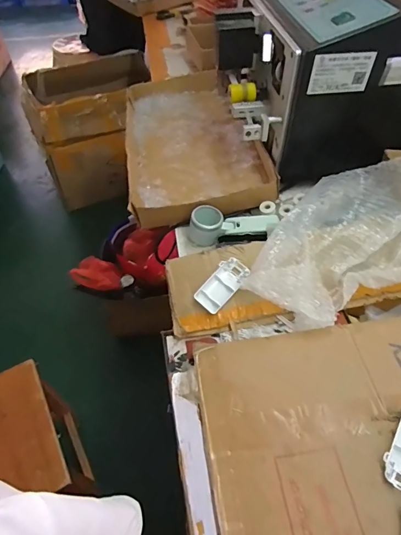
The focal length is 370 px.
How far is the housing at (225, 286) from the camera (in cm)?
60.4
